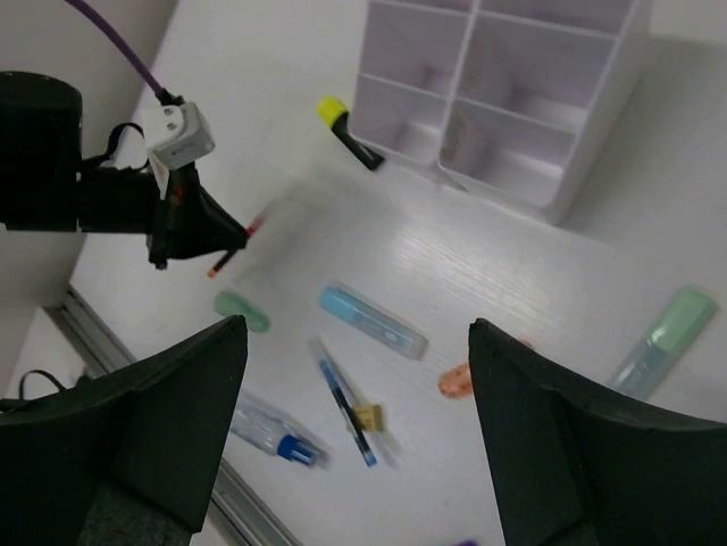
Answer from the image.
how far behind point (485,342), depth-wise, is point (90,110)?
Estimated 22.8 inches.
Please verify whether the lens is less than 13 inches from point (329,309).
no
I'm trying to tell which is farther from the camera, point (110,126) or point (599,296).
Point (110,126) lies farther out.
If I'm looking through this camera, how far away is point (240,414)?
It's roughly 19.4 inches from the lens.
